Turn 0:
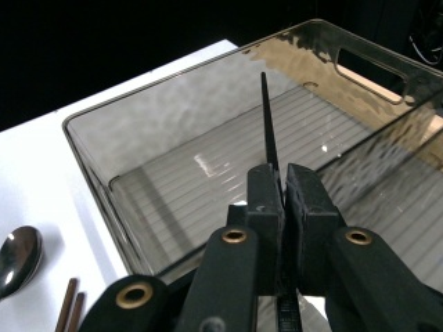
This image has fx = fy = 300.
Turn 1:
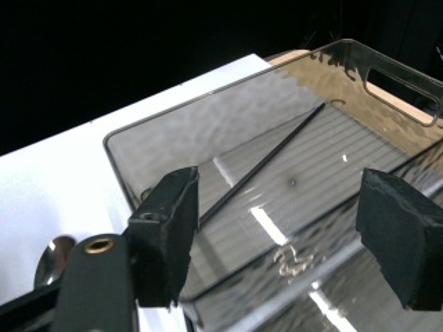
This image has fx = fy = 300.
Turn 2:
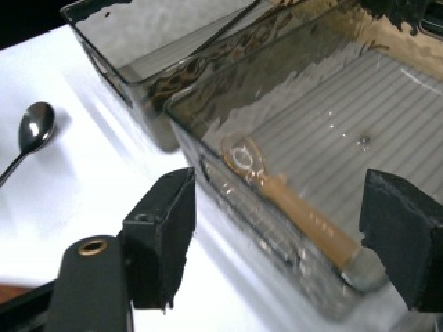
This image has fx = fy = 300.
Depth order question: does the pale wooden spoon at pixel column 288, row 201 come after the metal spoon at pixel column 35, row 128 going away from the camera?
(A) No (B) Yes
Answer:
A
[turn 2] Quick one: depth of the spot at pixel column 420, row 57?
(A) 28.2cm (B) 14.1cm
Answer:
A
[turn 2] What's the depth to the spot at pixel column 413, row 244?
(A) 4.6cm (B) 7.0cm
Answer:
B
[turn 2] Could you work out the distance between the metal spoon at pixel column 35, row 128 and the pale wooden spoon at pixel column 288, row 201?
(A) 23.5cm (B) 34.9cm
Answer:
A
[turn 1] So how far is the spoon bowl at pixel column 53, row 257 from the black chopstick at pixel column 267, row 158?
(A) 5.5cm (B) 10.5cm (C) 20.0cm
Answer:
C
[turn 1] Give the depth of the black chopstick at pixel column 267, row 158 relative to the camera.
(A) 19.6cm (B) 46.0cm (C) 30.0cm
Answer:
C
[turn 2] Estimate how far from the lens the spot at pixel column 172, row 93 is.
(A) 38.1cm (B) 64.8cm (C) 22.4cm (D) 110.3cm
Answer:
C
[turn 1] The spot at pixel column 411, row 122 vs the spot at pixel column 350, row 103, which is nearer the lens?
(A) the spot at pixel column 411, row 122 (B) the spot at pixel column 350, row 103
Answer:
A
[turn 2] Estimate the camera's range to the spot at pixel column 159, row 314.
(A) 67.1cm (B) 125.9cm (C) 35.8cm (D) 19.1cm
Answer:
D
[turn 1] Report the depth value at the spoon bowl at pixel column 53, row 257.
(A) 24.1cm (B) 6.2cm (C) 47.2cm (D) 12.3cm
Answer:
A
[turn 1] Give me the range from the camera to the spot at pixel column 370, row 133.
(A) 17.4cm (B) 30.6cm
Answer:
B
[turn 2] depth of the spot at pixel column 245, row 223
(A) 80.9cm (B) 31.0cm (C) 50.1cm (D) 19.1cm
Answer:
D
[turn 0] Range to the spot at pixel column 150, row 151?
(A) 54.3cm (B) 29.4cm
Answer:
B
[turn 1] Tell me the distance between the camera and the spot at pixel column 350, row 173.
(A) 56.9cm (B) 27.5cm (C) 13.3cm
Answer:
B
